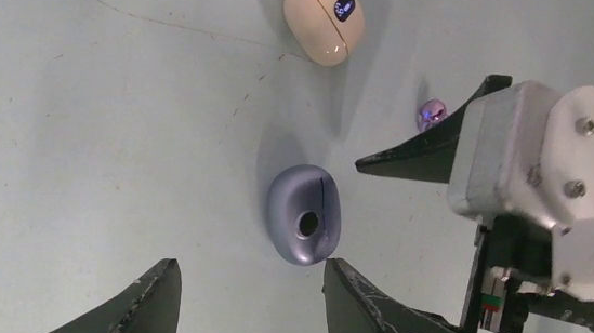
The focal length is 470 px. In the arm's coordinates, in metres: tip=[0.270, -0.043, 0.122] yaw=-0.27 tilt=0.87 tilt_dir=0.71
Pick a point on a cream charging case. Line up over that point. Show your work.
Cream charging case: pixel (325, 16)
Where the gripper would land: (132, 212)
Offset right in the image ≈ 0.110 m
Offset up in the image ≈ 0.105 m
Image right, in the arm's axes = (cos(yaw), sin(yaw)) = (cos(-0.27), sin(-0.27)) = (0.964, -0.267)
Image up, in the arm's axes = (-sin(yaw), cos(yaw)) = (0.267, 0.964)
Move = offset right · image right + offset up · image up = 0.110 · (0.964, -0.267) + 0.105 · (0.267, 0.964) = (0.134, 0.072) m
Goal = tip + move = (0.270, -0.043) + (0.134, 0.072) = (0.404, 0.029) m
Distance to move = √(0.134² + 0.072²) = 0.152 m
Lined up already (within 0.02 m)? 0.152 ≥ 0.02, so no
